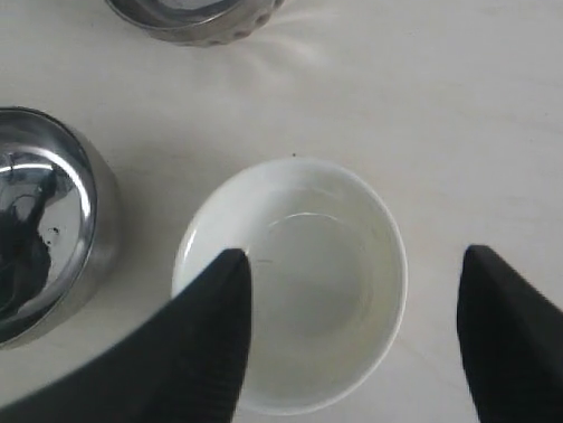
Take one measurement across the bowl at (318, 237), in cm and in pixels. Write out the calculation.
True size ~ 12.5 cm
Edge pixels: (235, 175), (359, 384)
Size in the image = sqrt((359 - 235)**2 + (384 - 175)**2) = 243 px
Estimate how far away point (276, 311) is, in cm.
33.2
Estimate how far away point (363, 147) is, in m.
0.353
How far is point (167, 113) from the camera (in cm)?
39.6
